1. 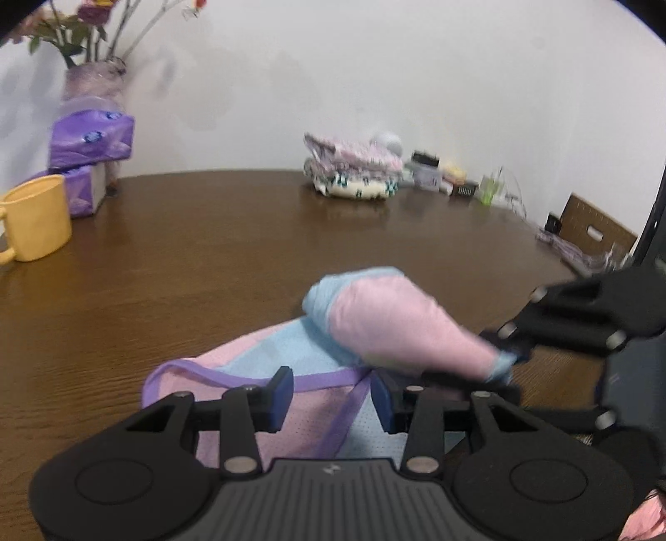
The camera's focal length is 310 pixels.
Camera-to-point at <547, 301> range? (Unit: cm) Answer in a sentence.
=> It's roughly 13.8 centimeters from the lens.
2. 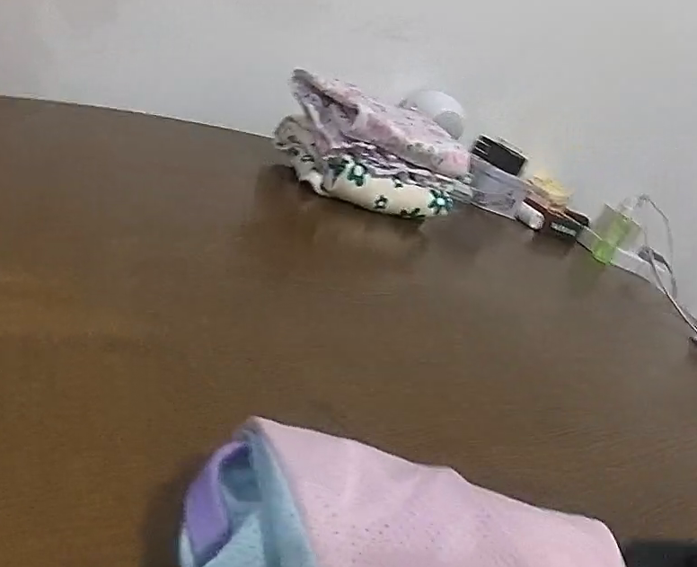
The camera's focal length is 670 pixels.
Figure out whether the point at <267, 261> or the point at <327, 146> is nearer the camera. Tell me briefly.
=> The point at <267, 261>, by the look of it.
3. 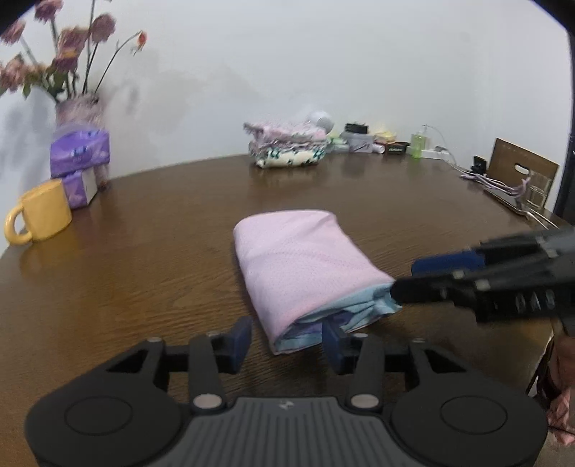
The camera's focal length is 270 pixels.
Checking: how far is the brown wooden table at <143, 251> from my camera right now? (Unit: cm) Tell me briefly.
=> Roughly 28.3 centimeters from the viewpoint.
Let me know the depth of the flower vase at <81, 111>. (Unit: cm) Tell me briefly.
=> Somewhere near 39.7 centimeters.
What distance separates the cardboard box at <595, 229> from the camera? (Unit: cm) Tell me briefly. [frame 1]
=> About 99.0 centimeters.
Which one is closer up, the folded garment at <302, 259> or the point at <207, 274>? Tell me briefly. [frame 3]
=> The folded garment at <302, 259>.
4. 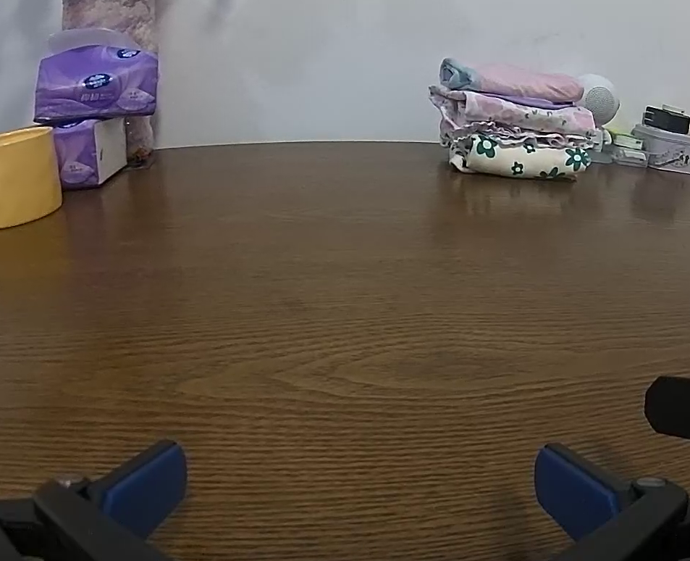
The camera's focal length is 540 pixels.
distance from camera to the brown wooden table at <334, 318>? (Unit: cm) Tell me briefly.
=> 28.0 centimeters.
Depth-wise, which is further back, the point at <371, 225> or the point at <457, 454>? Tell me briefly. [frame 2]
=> Looks like the point at <371, 225>.
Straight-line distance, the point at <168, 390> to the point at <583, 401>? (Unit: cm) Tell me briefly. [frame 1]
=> About 36.4 centimeters.
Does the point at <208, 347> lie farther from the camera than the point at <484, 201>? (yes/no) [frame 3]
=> no
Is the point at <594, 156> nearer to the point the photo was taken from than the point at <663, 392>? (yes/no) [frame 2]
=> no
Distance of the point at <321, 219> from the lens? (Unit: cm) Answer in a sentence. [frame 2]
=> The point at <321, 219> sits about 57.6 centimeters away.
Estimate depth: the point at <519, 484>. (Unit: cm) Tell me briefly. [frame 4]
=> Somewhere near 17.2 centimeters.
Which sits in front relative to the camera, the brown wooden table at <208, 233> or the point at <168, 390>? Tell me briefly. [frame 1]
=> the point at <168, 390>
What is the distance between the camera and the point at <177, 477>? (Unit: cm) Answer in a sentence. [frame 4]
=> That's 13.6 centimeters.
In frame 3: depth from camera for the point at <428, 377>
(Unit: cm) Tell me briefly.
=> 6.4 centimeters or so.
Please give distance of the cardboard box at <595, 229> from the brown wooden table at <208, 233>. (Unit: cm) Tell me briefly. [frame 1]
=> 148.7 centimeters or so.
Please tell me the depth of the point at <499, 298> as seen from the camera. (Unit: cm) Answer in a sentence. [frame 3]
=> The depth is 9.4 centimeters.
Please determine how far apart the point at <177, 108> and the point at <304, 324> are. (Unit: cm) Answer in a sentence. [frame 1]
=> It's about 56.9 centimeters.
